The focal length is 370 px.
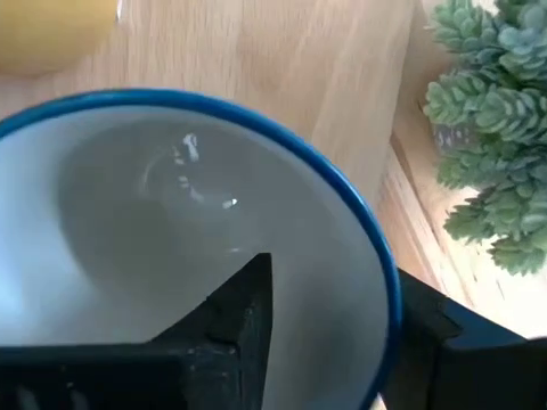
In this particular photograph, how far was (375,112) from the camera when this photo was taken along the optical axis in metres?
0.16

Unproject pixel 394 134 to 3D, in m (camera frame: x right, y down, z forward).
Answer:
(0.070, -0.040, 0.210)

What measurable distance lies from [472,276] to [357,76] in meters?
0.17

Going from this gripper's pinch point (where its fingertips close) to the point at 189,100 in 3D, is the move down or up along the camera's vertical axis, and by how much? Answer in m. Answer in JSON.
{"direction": "up", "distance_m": 0.036}

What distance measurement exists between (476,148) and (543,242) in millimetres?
42

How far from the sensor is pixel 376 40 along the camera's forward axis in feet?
0.50

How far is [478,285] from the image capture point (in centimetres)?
24.7

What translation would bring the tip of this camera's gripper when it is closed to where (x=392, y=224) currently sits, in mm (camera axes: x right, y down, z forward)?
(61, -6, 120)

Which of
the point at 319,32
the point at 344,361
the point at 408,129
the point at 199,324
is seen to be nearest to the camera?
the point at 199,324

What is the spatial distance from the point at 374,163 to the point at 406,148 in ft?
0.18

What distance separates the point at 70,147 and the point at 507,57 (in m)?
0.13

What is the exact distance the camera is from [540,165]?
12.0cm

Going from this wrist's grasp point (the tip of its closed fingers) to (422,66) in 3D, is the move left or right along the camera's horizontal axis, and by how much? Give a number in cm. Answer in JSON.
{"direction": "right", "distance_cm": 5.3}

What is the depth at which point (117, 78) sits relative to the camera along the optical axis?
15.0 cm

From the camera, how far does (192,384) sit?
0.122ft

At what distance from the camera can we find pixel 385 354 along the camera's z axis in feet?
0.26

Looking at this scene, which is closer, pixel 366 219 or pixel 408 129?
pixel 366 219

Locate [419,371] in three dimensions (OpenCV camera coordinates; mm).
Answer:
(27, 31, 68)

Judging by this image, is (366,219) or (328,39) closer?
(366,219)

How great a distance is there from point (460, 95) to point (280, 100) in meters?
0.07

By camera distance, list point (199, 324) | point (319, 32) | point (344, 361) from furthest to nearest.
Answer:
point (319, 32) → point (344, 361) → point (199, 324)

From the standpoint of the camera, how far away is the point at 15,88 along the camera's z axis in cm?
14.9

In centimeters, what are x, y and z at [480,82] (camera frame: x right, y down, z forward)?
(7.1, -4.2, 12.4)

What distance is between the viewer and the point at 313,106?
0.523 ft

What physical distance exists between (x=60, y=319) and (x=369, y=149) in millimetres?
135

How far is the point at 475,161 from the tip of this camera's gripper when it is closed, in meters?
0.08

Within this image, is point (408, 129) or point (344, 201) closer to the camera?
point (344, 201)
